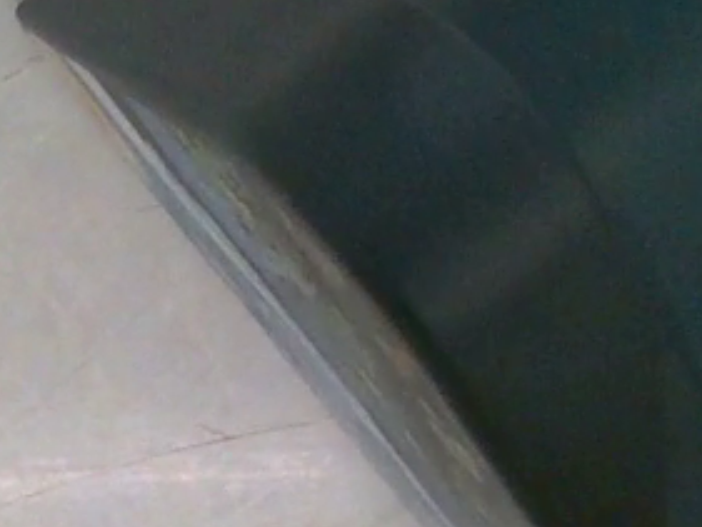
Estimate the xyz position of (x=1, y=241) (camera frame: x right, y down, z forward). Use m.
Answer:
(-0.063, -0.004, 0.175)

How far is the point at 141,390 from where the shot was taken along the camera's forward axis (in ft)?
0.643

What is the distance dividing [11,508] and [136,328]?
0.046 metres

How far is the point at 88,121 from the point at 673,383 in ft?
0.397

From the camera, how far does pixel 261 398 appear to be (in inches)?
8.17

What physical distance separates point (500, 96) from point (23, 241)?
125 mm

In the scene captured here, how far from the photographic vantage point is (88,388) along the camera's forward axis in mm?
191

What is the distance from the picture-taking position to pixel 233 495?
0.213m

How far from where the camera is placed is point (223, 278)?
0.192 meters

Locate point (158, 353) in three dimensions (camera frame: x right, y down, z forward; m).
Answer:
(-0.039, 0.018, 0.195)

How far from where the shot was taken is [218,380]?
0.202 m

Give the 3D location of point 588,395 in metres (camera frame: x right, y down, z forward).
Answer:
(0.020, 0.011, 0.084)

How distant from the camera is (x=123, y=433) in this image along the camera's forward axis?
0.197m

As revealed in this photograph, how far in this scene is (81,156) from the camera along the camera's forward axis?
0.580 ft

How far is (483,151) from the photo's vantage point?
0.075 m
